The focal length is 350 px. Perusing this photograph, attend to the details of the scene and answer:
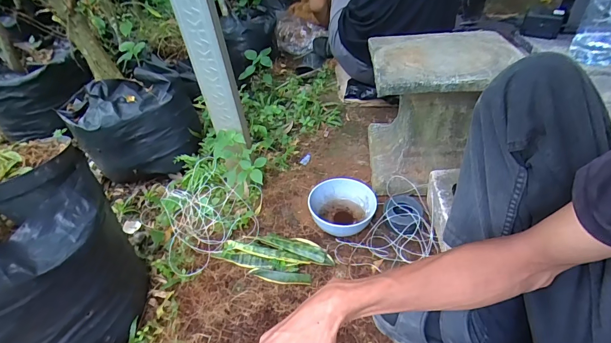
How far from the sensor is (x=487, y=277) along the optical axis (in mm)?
368

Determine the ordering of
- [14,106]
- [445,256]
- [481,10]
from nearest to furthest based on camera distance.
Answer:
[445,256] → [14,106] → [481,10]

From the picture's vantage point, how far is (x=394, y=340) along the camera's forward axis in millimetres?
589

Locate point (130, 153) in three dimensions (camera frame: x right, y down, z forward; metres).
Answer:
(-0.473, -0.048, 0.939)

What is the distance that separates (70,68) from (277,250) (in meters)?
0.967

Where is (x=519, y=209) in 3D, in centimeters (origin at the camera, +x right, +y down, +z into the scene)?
(25.6, 4.6, 41.6)

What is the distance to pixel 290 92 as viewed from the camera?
134.1 cm

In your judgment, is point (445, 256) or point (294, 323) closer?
point (294, 323)

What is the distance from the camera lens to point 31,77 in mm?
1124

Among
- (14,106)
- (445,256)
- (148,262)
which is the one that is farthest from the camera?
(14,106)

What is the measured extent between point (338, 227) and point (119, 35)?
1333 mm

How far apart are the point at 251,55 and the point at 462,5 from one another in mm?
864

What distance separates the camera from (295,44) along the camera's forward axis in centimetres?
186.5

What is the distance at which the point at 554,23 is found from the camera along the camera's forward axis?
0.828 metres

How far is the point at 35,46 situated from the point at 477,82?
1502mm

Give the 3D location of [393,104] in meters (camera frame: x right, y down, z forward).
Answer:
(0.307, -0.234, 1.209)

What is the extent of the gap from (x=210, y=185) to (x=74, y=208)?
35.8 cm

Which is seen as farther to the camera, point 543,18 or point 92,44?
point 92,44

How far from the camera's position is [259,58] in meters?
1.403

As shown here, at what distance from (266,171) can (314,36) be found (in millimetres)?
1100

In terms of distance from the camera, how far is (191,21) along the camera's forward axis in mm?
682

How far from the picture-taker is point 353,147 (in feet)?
3.448

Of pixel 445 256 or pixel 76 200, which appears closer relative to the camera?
pixel 445 256
